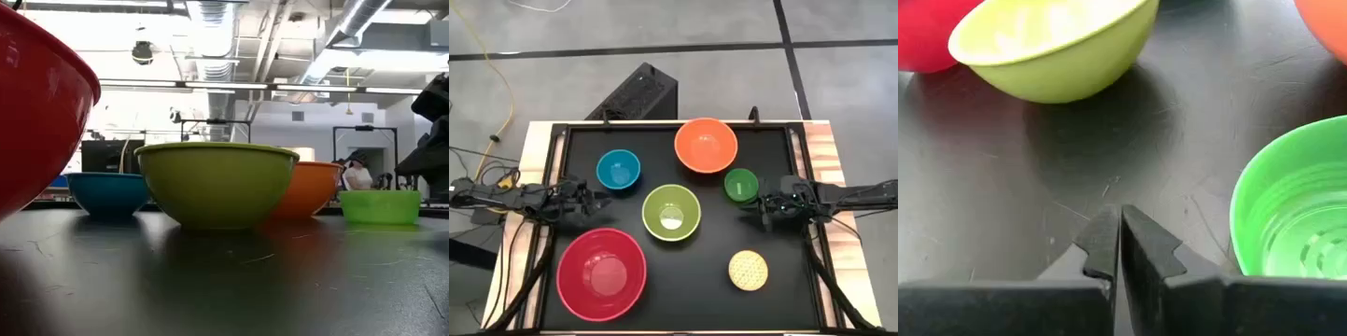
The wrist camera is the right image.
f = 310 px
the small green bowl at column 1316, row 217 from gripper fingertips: 99 millimetres
